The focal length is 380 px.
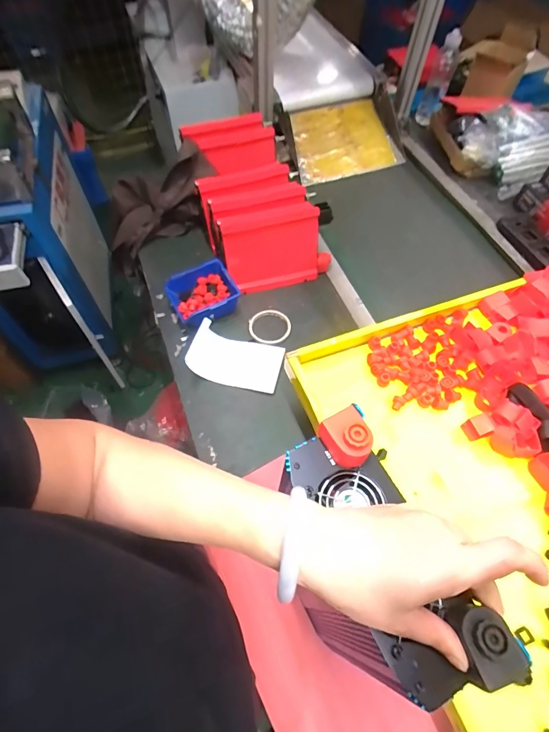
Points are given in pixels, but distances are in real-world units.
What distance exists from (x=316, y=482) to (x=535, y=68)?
1.592 m

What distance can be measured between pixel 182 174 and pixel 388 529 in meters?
0.832

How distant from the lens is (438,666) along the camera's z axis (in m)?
0.254

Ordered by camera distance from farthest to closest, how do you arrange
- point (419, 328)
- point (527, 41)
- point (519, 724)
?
point (527, 41), point (419, 328), point (519, 724)

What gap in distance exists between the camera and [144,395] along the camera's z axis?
5.052 ft

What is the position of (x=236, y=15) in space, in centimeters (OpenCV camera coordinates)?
(-10.2, -93.9, 102.3)

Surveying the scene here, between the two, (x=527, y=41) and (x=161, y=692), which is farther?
(x=527, y=41)

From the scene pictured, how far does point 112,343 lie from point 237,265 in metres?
0.787

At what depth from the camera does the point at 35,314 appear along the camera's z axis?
1127 millimetres

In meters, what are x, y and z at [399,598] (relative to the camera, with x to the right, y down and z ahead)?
(0.075, 0.139, 0.227)

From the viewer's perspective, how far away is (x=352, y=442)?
0.984ft

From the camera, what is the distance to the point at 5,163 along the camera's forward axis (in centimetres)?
78.5

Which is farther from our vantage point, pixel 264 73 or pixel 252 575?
pixel 264 73

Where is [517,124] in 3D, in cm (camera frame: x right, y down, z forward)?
(59.9, -59.5, 94.0)

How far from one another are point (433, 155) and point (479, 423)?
86.8 cm

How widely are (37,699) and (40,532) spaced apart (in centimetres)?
7.1

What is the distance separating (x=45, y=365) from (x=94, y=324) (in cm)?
23.3

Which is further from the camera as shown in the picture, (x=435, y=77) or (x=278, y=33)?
(x=435, y=77)

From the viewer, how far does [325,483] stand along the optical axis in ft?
1.038

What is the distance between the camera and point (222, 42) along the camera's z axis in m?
1.154

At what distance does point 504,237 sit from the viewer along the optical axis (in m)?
0.923

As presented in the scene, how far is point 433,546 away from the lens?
0.236 m

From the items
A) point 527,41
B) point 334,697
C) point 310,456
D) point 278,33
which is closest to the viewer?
point 310,456
